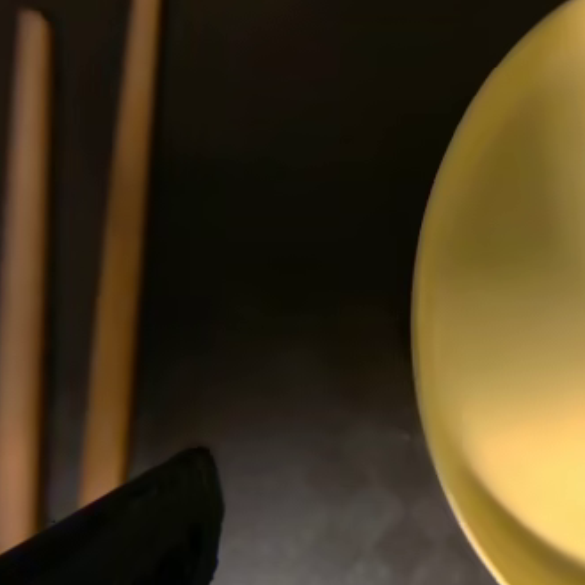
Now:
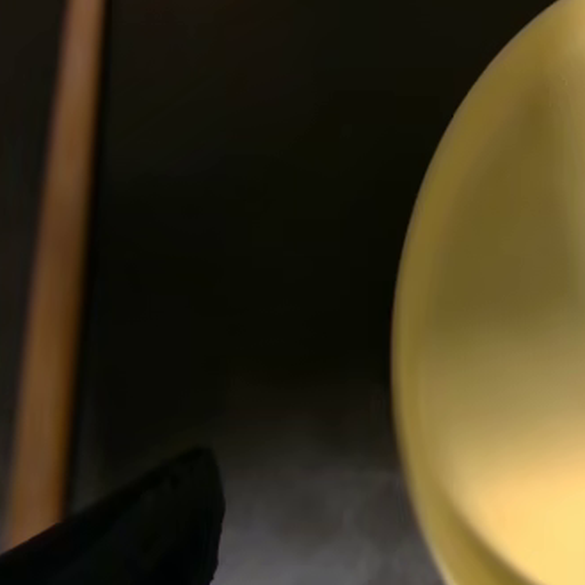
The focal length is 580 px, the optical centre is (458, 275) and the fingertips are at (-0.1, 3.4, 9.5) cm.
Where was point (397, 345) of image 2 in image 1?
[416, 301]
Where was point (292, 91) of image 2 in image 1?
[321, 90]
